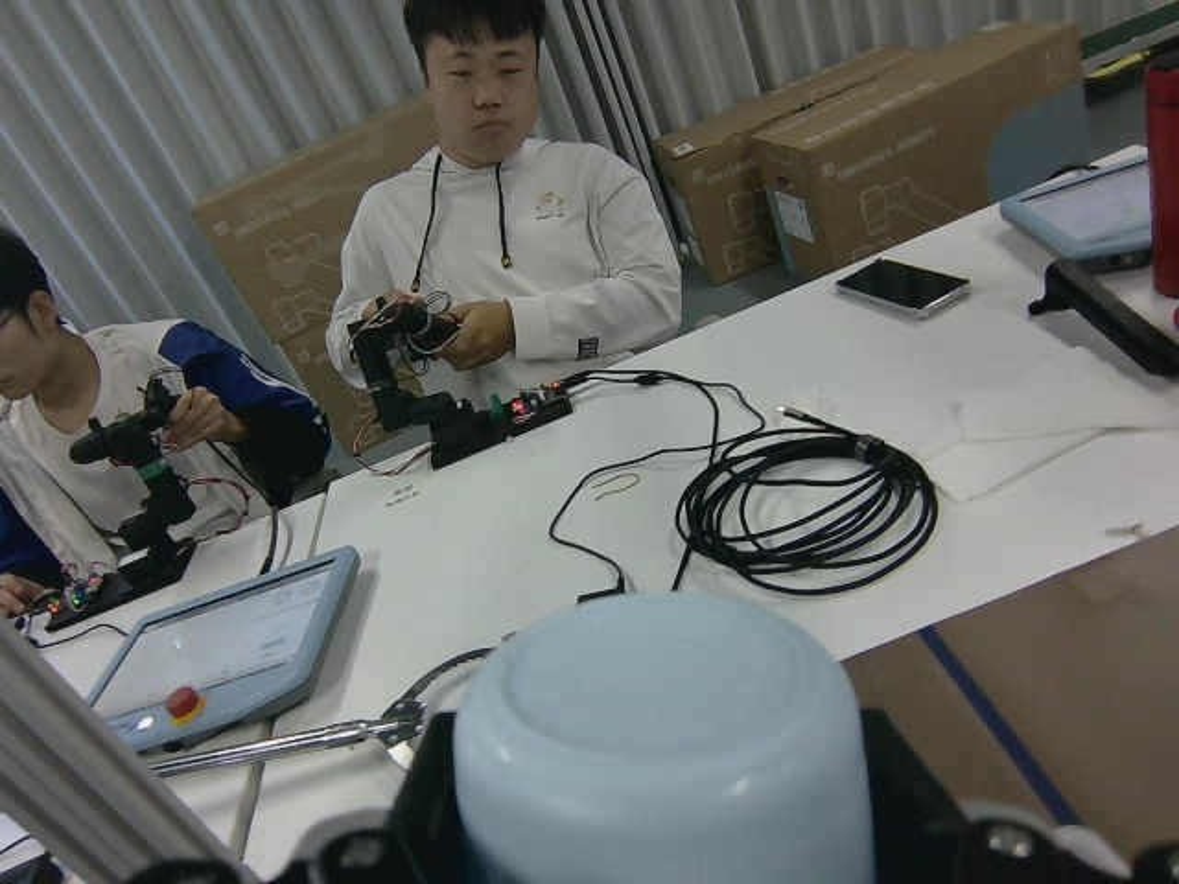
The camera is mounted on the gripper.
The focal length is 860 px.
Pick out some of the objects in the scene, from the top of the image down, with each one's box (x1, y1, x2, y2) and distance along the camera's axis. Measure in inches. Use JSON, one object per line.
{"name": "cardboard box", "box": [752, 22, 1089, 278], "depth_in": 98.2}
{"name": "cardboard box", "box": [654, 46, 919, 284], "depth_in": 112.4}
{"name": "cardboard box", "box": [193, 98, 437, 448], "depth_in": 105.3}
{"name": "smartphone", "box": [836, 258, 971, 319], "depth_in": 39.7}
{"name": "black plastic stand", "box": [1028, 260, 1179, 378], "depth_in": 33.7}
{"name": "white paper sheet", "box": [923, 348, 1179, 503], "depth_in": 30.0}
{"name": "coiled black cable", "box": [676, 411, 938, 595], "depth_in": 28.8}
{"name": "cardboard box", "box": [844, 529, 1179, 860], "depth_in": 18.5}

